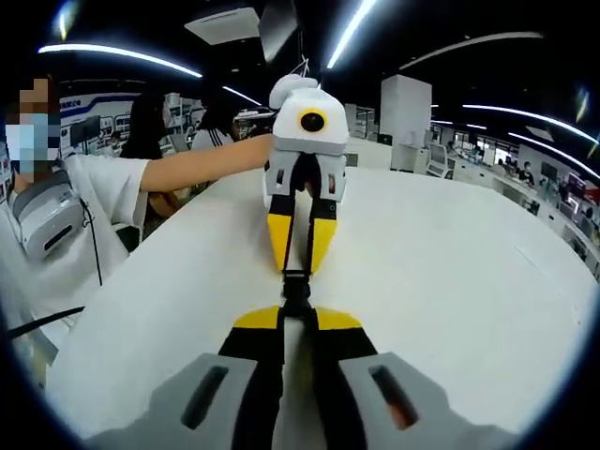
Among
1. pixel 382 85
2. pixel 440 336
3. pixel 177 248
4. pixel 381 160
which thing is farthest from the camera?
pixel 382 85

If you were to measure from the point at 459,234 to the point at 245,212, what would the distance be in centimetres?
35.3

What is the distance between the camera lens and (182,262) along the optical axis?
0.587ft

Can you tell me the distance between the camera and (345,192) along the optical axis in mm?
395

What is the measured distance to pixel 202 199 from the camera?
33.9 cm

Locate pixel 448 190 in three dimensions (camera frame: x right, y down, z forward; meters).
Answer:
(0.464, -0.103, 0.481)

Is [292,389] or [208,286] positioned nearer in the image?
[292,389]

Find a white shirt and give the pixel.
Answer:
[94, 201]

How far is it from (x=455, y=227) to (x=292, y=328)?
32.1cm

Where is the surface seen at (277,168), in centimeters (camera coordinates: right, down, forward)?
(-2.2, -5.5, 19.1)

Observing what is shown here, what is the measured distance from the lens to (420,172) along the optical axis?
3204mm

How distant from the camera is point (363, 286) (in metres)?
0.167

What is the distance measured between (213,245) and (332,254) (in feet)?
0.442

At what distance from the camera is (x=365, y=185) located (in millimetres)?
450

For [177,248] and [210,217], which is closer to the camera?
[177,248]

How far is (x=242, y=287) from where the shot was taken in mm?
159

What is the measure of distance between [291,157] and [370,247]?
13.6 centimetres

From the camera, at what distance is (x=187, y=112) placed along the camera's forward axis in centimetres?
410.7
